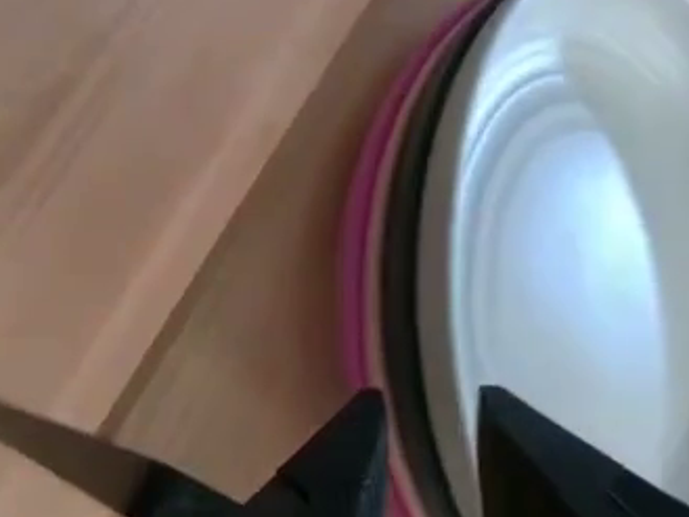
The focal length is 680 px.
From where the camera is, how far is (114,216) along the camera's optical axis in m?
0.295

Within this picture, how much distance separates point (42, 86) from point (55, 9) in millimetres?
33

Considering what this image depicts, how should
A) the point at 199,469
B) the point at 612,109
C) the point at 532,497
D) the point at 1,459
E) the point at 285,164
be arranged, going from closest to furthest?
the point at 532,497
the point at 199,469
the point at 285,164
the point at 612,109
the point at 1,459

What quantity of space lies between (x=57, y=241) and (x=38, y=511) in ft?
0.353

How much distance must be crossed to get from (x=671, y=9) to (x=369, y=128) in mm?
106

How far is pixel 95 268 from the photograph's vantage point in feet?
0.946

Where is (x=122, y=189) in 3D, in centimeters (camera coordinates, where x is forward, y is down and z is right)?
(29.8, -2.9, -9.4)

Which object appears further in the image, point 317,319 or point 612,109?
point 612,109

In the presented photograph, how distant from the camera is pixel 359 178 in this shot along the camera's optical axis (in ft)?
0.540

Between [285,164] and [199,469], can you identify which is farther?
[285,164]

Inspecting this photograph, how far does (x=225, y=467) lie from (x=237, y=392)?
0.058ft

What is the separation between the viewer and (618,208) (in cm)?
21.8

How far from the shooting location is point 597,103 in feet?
0.682

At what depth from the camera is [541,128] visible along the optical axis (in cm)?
19.6

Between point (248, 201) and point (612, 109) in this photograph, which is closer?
point (248, 201)

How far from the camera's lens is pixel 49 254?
27.8 cm

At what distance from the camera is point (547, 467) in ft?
0.244

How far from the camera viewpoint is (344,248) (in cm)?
16.3

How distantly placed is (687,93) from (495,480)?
17.7cm

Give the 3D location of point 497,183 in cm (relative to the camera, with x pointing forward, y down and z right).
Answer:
(18.4, -2.0, 4.2)

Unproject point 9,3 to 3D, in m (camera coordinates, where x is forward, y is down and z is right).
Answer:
(0.277, -0.099, -0.131)

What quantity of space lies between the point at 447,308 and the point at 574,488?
67 millimetres

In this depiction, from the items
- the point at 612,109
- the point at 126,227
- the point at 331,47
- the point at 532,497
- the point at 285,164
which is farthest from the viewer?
the point at 331,47
